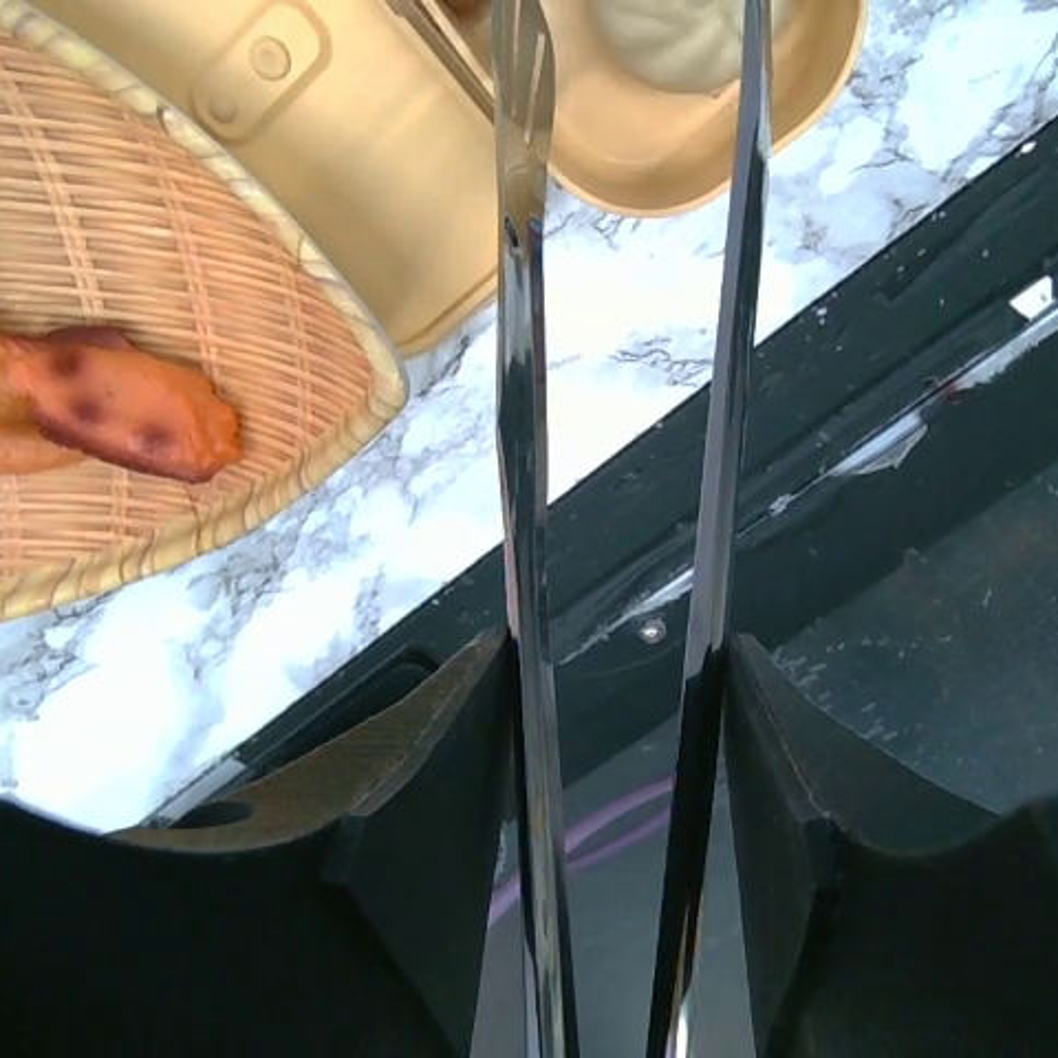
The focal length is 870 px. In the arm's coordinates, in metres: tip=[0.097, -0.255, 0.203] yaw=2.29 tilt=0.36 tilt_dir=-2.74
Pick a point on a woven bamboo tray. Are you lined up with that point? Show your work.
Woven bamboo tray: at (104, 210)
Going straight down, the gripper lands at: (575, 322)
Gap right in the picture ≈ -0.145 m
Gap up in the picture ≈ 0.046 m
Picture right, in the arm's axes = (cos(yaw), sin(yaw)) = (cos(2.29), sin(2.29)) = (-0.659, 0.752)
Picture up, in the arm's axes = (-sin(yaw), cos(yaw)) = (-0.752, -0.659)
Move = gap right × picture right + gap up × picture up = -0.145 × (-0.659, 0.752) + 0.046 × (-0.752, -0.659) = (0.061, -0.139) m
Target = tip + move = (0.097, -0.255) + (0.061, -0.139) = (0.158, -0.394) m
Length of the move = √(0.061² + (-0.139)²) = 0.152 m
Lined up (within 0.02 m)? 0.152 ≥ 0.02, so no
